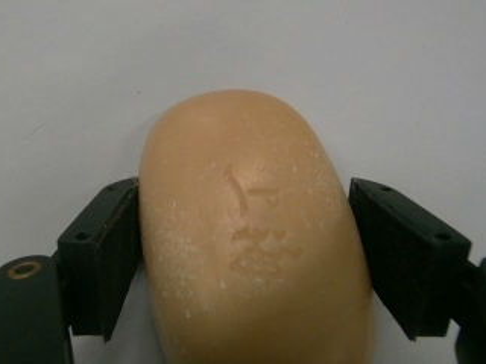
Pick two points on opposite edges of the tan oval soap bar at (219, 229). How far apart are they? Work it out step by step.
Actual size ≈ 5.0 cm
Opposite edges: (142, 232), (354, 224)
Apparent size = √((354 − 142)² + (232 − 224)²) = 212 px
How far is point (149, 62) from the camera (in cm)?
13.0
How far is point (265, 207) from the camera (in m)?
0.071
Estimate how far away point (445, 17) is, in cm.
13.9
